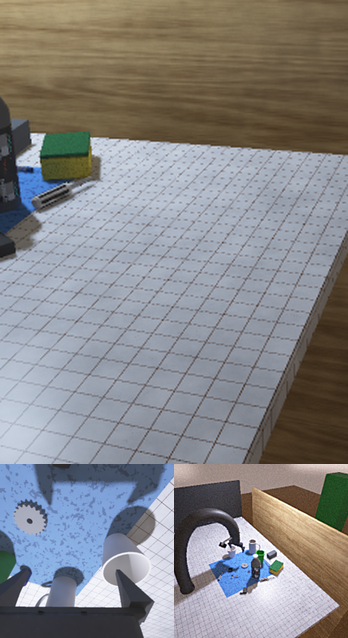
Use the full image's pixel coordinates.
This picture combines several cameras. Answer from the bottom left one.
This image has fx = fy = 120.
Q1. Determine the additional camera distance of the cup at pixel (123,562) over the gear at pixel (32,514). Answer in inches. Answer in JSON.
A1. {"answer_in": 1.6}

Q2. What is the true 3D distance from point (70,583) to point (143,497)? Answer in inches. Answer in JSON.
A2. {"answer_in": 9.5}

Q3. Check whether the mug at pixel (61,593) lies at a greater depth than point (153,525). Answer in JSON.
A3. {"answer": true}

